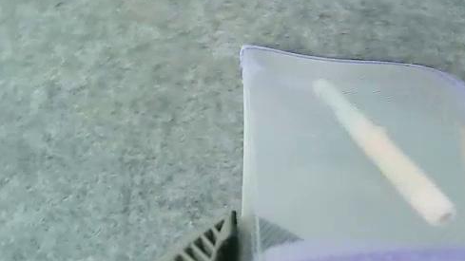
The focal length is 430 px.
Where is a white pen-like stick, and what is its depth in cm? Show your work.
Position in the image: (382, 154)
Opposite edges: (370, 160), (391, 140)
Apparent size = sqrt((391 - 370)^2 + (160 - 140)^2) = 29 px
True size: about 1.8 cm
Depth = focal length * true size / apparent size = 430 * 1.8 / 29 = 26.7 cm
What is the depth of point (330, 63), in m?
0.277
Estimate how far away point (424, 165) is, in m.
0.255
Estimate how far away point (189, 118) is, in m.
0.273
